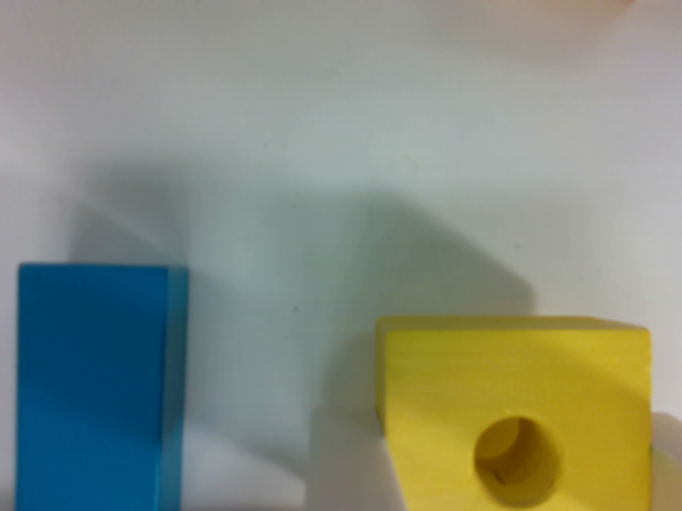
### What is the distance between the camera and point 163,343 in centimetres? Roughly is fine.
13

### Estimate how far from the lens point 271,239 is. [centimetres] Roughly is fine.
15

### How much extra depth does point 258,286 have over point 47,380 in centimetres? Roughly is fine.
3

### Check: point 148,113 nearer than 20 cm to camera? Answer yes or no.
yes

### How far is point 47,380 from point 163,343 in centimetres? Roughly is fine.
2

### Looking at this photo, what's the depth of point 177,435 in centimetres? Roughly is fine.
14

